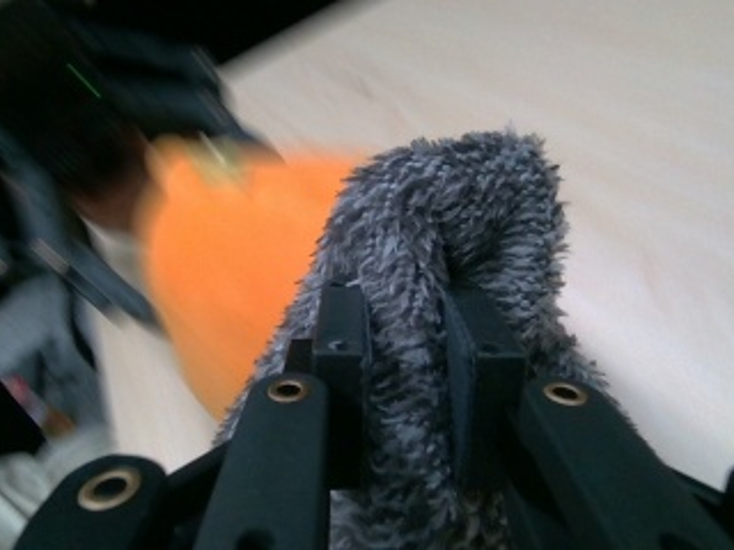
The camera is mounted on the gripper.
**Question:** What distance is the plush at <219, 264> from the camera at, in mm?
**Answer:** 143 mm

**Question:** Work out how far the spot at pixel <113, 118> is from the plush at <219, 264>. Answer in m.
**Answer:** 0.107 m

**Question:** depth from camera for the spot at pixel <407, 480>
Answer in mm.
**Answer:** 77 mm

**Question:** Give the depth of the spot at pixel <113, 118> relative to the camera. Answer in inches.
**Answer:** 8.0 in

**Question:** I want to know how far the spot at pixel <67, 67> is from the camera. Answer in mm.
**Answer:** 192 mm

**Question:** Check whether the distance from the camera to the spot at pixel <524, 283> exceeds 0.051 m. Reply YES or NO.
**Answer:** YES

